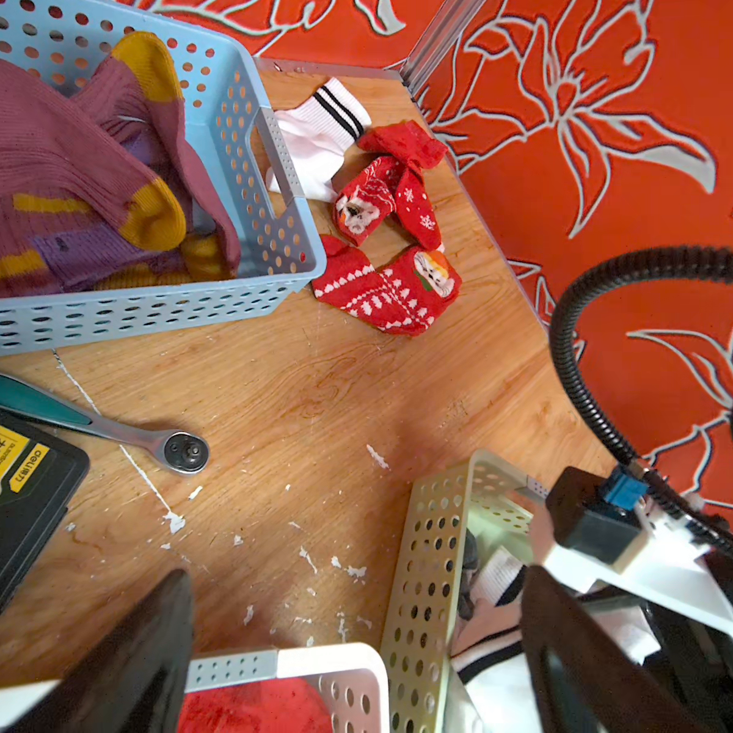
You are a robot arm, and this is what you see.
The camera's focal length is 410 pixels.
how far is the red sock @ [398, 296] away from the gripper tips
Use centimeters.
36.9 centimeters away.

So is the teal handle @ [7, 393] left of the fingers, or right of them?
That's left.

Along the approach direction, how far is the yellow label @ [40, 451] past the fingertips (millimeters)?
114 millimeters in the pointing direction.

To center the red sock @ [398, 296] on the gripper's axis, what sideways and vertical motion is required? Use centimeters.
You'd move 4.8 centimeters right and 6.0 centimeters down.

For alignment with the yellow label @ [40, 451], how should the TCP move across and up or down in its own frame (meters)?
You'd move 0.171 meters left and 0.057 meters down.

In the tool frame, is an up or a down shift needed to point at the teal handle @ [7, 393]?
Shift down.

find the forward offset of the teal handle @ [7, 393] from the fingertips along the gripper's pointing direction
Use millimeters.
The teal handle @ [7, 393] is 138 millimeters ahead.

